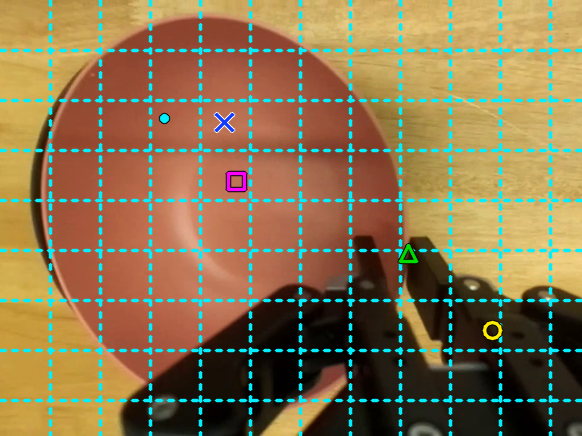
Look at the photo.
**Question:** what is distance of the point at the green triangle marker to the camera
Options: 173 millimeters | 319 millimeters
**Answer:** 173 millimeters

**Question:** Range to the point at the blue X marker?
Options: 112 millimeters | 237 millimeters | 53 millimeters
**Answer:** 237 millimeters

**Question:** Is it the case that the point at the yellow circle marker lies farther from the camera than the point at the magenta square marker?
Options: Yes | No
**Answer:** No

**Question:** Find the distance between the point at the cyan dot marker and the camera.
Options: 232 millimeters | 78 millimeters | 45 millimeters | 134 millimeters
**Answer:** 232 millimeters

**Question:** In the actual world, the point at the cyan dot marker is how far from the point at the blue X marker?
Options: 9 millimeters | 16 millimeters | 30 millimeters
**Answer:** 30 millimeters

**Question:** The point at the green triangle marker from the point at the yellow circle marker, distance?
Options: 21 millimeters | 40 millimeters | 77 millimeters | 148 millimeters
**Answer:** 77 millimeters

